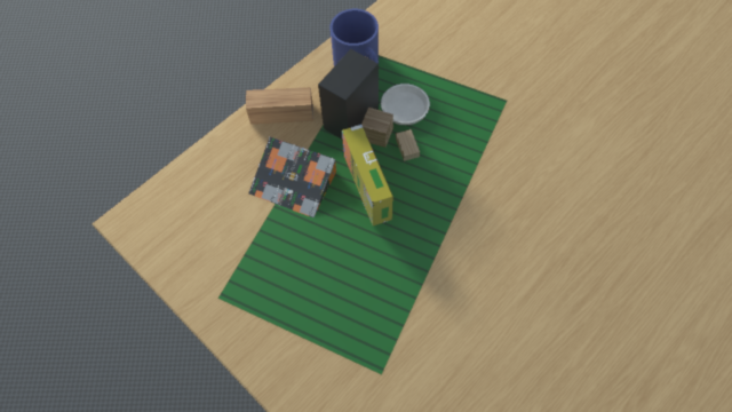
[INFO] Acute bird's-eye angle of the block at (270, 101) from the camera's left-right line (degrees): 3
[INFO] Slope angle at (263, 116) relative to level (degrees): 90
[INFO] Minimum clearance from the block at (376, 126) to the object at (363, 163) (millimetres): 17
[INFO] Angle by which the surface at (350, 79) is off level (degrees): 0
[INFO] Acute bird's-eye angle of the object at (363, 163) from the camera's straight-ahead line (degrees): 18
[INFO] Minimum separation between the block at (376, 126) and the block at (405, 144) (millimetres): 10
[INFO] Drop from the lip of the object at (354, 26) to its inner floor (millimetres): 78
